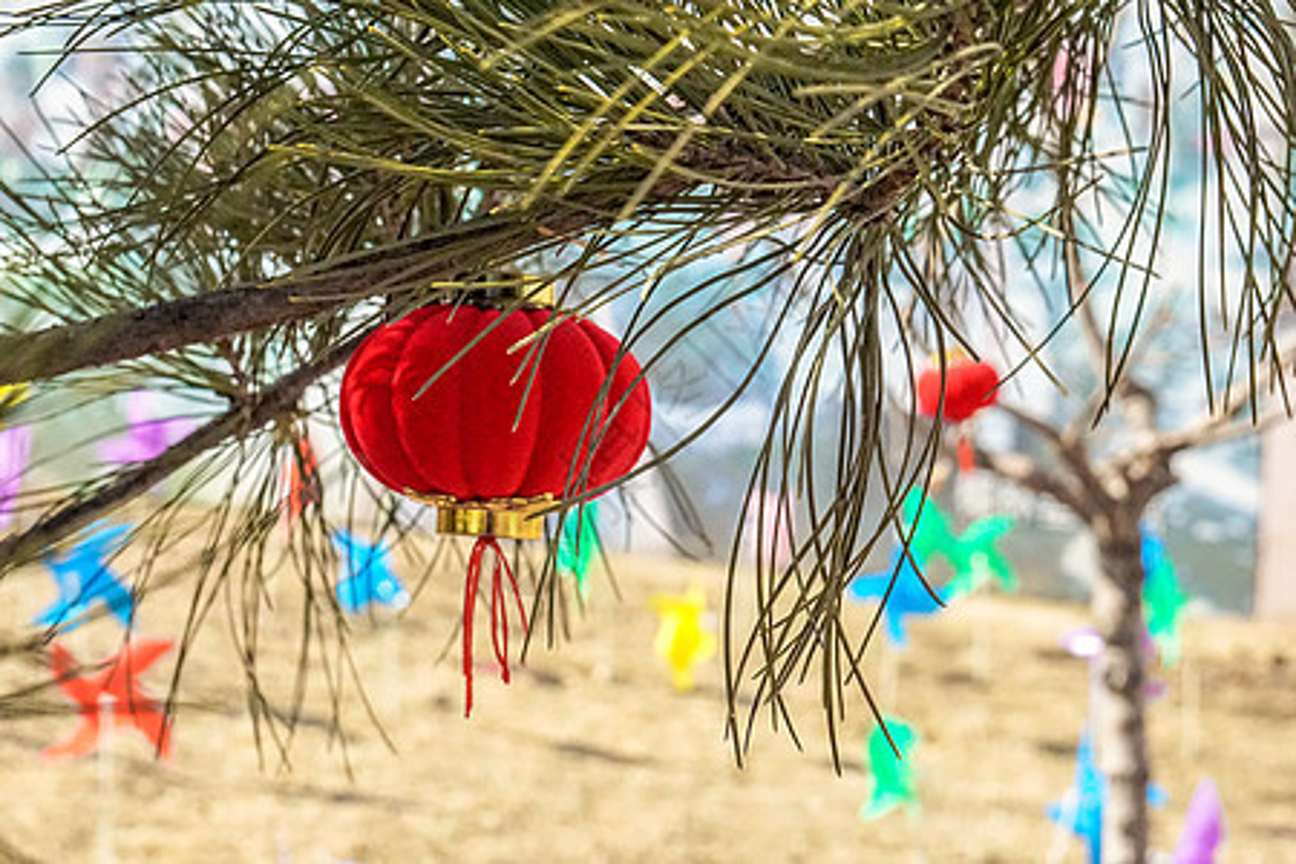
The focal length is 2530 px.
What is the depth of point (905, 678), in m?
3.80
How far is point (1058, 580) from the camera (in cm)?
420.0
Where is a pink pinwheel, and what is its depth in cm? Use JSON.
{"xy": [145, 433], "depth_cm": 346.5}
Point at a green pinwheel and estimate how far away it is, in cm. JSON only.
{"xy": [1162, 597], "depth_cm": 342.3}
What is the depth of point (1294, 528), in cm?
400.2
